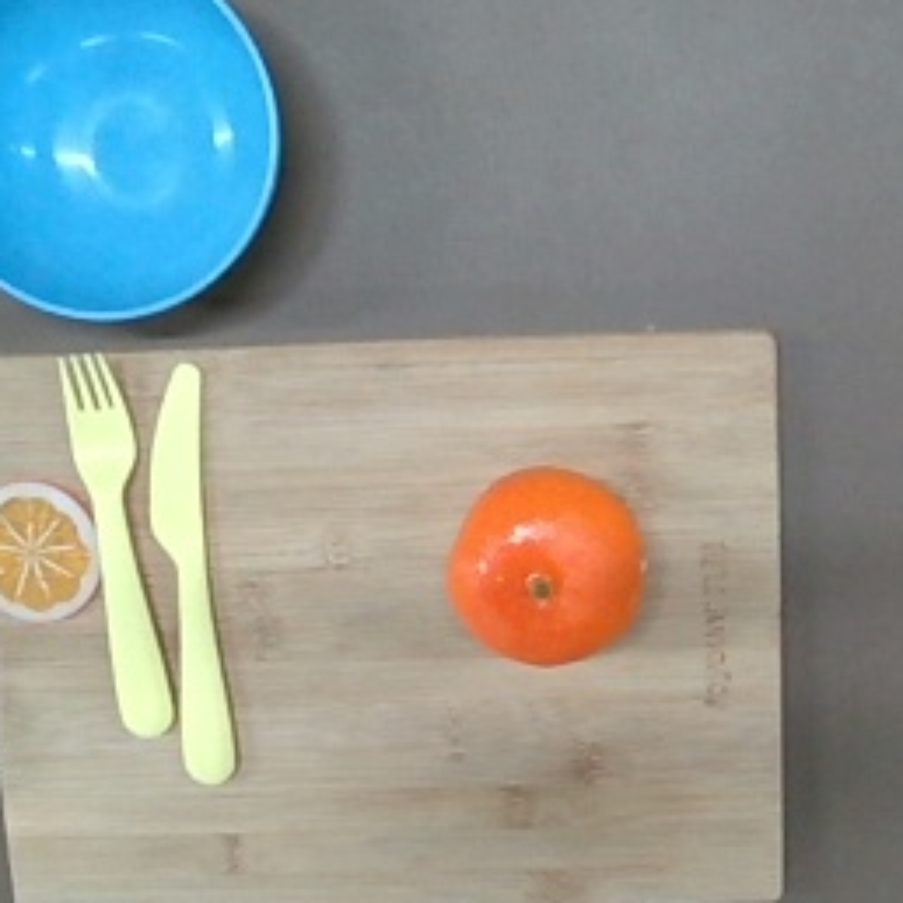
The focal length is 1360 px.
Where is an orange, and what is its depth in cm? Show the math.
Position in the image: (551, 551)
Endpoints: (449, 565), (645, 565)
Size in the image = 645 - 449 = 196 px
Physical size ≈ 7.2 cm
Distance = focal length * physical size / size in the image = 1360 * 7.2 / 196 = 50.0 cm
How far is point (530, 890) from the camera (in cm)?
56.8
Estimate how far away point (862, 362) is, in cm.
54.4
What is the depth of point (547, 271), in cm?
54.3
